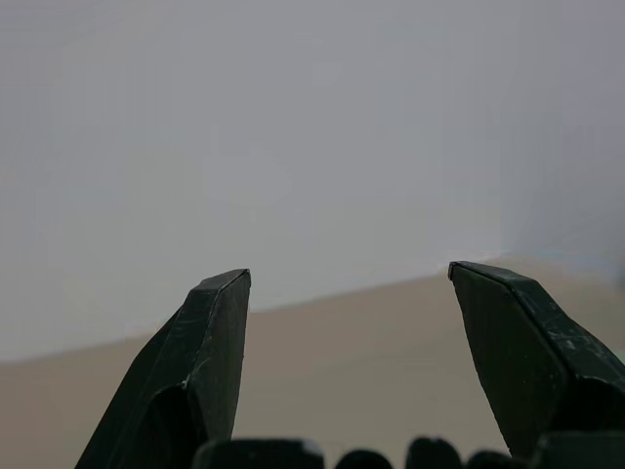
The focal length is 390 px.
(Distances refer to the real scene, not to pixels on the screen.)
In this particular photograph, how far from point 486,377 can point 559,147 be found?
88.7cm

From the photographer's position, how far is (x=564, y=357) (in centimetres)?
6.1

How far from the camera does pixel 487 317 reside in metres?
0.084

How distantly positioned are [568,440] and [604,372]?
0.055 ft

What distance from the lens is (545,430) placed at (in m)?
0.064

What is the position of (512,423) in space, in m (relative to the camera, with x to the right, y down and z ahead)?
(0.038, 0.036, 0.074)

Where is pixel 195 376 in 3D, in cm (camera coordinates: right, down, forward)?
(-1.8, 2.2, 6.0)

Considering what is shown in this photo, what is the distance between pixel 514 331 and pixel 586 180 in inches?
38.14

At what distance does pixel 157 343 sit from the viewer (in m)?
0.065

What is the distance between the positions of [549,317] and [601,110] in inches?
38.43

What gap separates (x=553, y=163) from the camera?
2.632 ft

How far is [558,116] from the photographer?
0.785 m

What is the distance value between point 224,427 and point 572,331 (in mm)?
64

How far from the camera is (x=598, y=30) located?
0.775m

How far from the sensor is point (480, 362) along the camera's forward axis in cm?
8.7

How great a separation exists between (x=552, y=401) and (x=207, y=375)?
5.7 centimetres

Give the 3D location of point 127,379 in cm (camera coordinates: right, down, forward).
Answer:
(-2.9, 2.3, 6.0)

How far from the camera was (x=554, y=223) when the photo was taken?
0.843m
